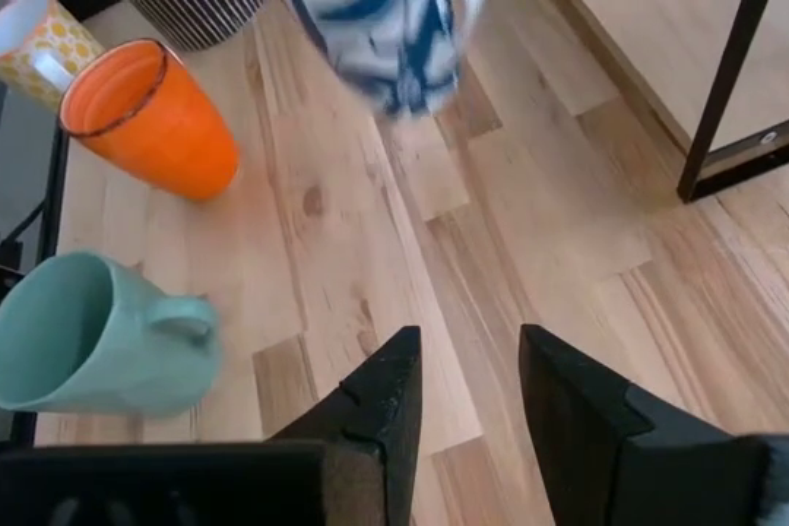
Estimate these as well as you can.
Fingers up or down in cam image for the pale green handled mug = down
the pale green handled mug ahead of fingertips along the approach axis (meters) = 0.109
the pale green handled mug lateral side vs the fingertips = left
